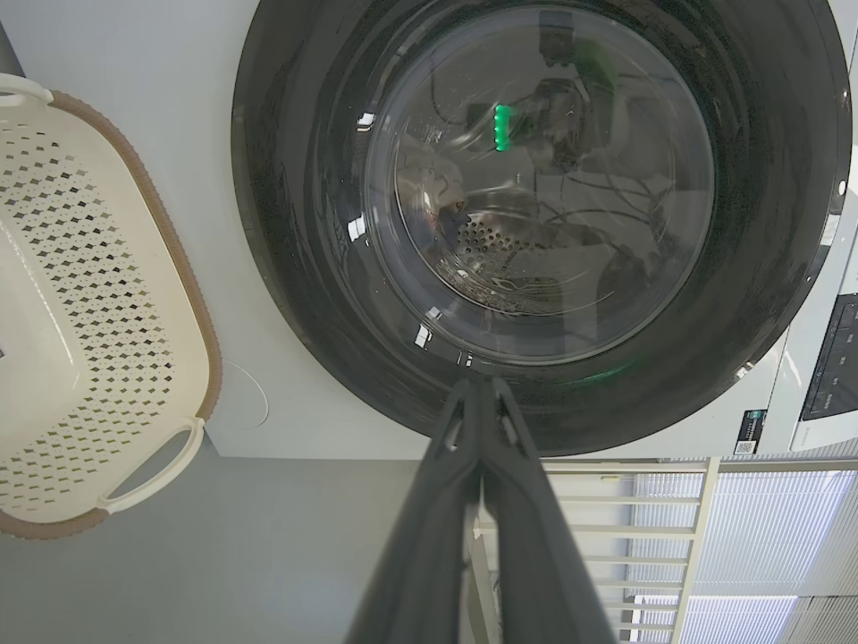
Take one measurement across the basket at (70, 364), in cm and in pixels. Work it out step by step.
True size ~ 29.3 cm
Endpoints: (70, 97), (70, 533)
Size in pixels = 533 - 97 = 436 px
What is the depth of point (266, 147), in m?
0.315
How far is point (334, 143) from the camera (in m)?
0.321
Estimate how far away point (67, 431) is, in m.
0.359
